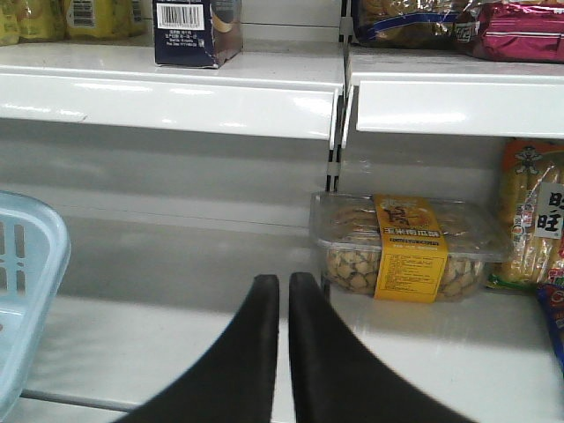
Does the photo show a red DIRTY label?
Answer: No
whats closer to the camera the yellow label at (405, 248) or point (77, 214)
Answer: yellow label at (405, 248)
